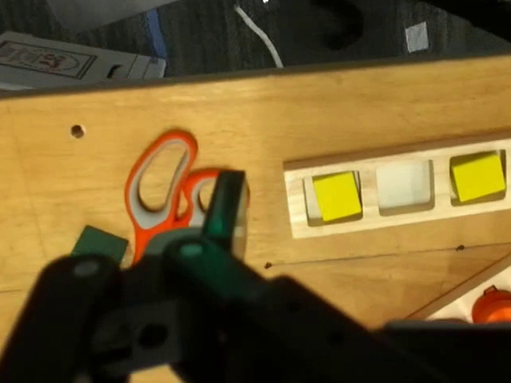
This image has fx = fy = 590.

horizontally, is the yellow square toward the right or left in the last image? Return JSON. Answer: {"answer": "right"}
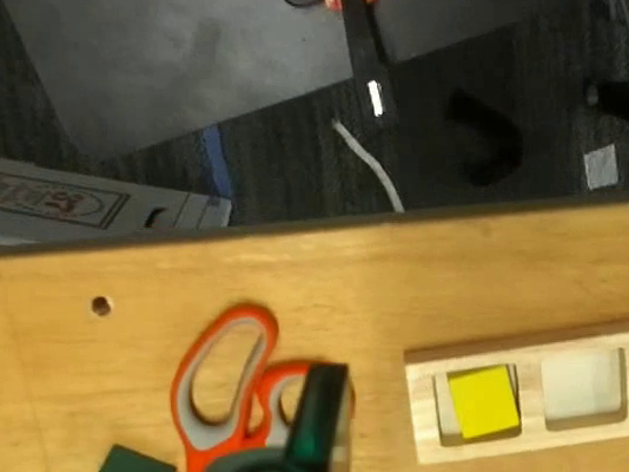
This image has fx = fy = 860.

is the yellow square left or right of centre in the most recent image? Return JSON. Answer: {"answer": "right"}
